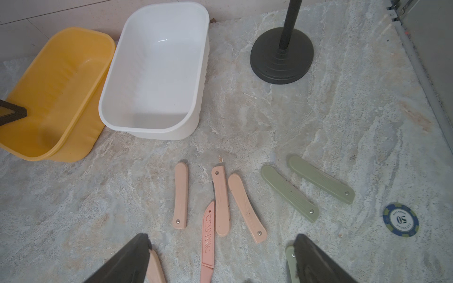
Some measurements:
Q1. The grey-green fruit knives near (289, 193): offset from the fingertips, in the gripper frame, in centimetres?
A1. 10.2 centimetres right, 7.7 centimetres down and 12.4 centimetres forward.

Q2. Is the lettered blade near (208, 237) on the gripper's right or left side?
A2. Left.

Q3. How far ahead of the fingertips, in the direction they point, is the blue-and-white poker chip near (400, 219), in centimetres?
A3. 9.4 centimetres.

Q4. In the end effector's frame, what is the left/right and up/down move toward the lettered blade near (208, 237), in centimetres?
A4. 2.0 centimetres left and 13.6 centimetres down.

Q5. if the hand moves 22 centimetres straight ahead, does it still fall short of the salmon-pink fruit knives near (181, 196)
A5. No.

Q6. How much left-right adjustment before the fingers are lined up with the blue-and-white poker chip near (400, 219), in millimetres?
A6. 247 millimetres right.

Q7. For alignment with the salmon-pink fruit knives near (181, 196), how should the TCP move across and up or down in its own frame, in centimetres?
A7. 6.8 centimetres left and 9.7 centimetres down.

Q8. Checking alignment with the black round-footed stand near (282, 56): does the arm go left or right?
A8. Right.

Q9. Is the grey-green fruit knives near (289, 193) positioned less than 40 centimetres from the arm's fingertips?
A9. Yes.

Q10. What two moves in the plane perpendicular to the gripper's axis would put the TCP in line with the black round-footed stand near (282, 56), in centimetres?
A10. 11.3 centimetres right and 9.8 centimetres up.

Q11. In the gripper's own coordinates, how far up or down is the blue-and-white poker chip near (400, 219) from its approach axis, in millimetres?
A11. 92 millimetres down.

